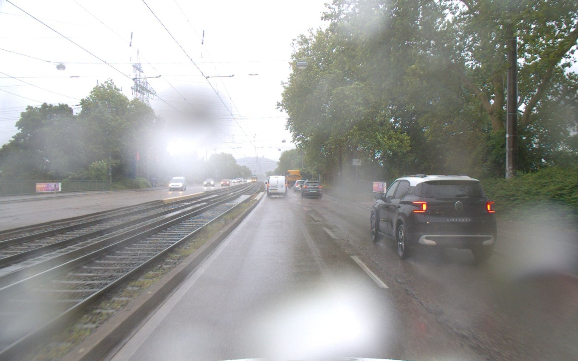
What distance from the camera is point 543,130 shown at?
67.6ft

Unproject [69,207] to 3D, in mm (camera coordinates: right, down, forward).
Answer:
(-12421, 1565, 26971)

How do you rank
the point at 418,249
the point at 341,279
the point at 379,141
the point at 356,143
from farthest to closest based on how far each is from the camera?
the point at 356,143
the point at 379,141
the point at 418,249
the point at 341,279

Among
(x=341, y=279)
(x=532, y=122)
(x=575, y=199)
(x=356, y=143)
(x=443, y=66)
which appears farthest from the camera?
(x=356, y=143)

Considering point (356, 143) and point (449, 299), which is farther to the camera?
point (356, 143)

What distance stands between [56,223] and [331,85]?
4151 cm

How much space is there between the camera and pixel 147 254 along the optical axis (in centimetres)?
1138

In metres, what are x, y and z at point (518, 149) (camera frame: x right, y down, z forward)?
(9.17, -1.11, 19.81)

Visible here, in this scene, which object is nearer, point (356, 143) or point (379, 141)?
point (379, 141)

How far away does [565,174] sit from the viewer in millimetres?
15886

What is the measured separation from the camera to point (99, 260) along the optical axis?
10.5m

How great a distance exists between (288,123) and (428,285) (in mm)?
52913

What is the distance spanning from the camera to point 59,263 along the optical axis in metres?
10.3

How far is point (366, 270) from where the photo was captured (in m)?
8.23

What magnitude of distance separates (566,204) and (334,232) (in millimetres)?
6859

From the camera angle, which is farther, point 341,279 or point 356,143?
point 356,143

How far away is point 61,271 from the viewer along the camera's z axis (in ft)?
29.6

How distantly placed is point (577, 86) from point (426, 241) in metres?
18.0

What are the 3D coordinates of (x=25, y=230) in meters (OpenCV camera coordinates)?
(-8.45, 1.58, 15.30)

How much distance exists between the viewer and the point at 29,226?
1577 centimetres

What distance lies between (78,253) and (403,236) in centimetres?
749

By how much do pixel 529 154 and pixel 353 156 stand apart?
135 feet

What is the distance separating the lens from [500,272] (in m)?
8.16
